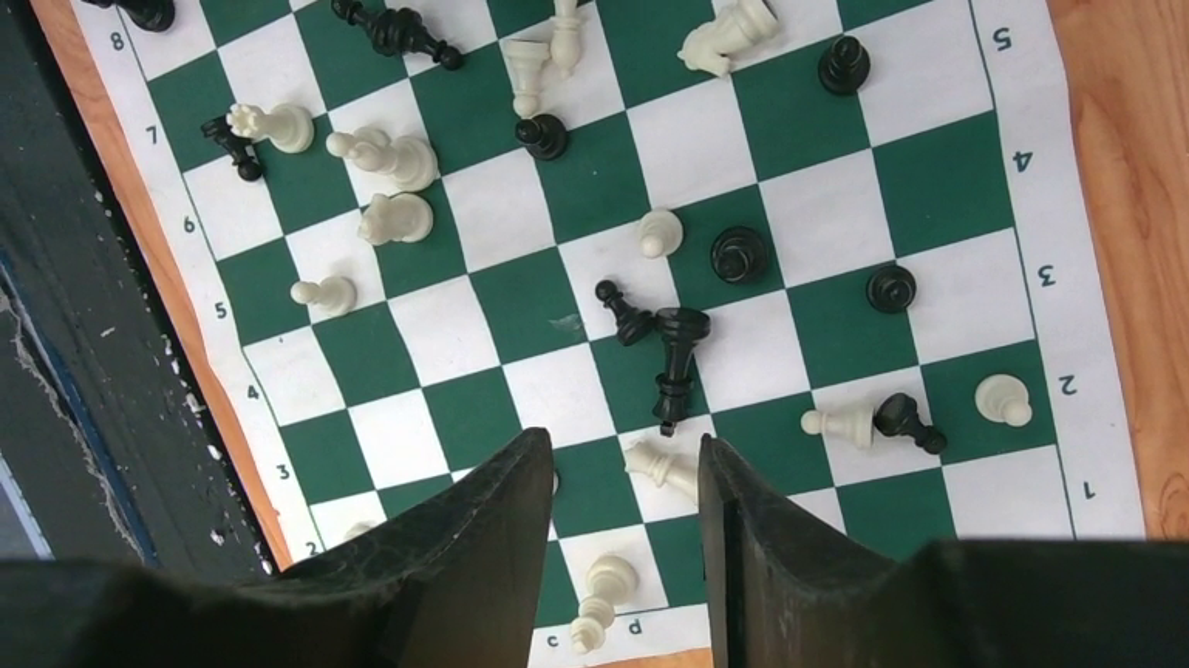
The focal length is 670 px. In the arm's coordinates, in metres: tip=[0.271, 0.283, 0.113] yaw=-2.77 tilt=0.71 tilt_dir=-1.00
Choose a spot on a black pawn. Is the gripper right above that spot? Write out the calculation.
Black pawn: pixel (634, 320)
Spot straight below the gripper: (677, 373)
Offset right in the picture: about -0.016 m
Offset up in the picture: about 0.018 m
Picture right, in the arm's axes = (cos(yaw), sin(yaw)) = (cos(-2.77), sin(-2.77)) = (-0.932, -0.363)
Picture up, in the arm's axes = (-sin(yaw), cos(yaw)) = (0.363, -0.932)
Move = offset right * picture right + offset up * picture up = -0.016 * (-0.932, -0.363) + 0.018 * (0.363, -0.932) = (0.021, -0.011) m
Goal = tip + move = (0.271, 0.283) + (0.021, -0.011) = (0.292, 0.272) m
Distance to move = sqrt(0.021^2 + (-0.011)^2) = 0.024 m
Lined up (within 0.02 m)? 0.024 >= 0.02, so no
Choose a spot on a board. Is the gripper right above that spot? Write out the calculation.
Board: pixel (917, 173)
Spot straight below the gripper: (677, 373)
Offset right in the picture: about 0.077 m
Offset up in the picture: about 0.065 m
Picture right, in the arm's axes = (cos(yaw), sin(yaw)) = (cos(-2.77), sin(-2.77)) = (-0.932, -0.363)
Picture up, in the arm's axes = (-sin(yaw), cos(yaw)) = (0.363, -0.932)
Move = offset right * picture right + offset up * picture up = 0.077 * (-0.932, -0.363) + 0.065 * (0.363, -0.932) = (-0.048, -0.089) m
Goal = tip + move = (0.271, 0.283) + (-0.048, -0.089) = (0.223, 0.194) m
Distance to move = sqrt((-0.048)^2 + (-0.089)^2) = 0.101 m
Lined up (within 0.02 m)? 0.101 >= 0.02, so no
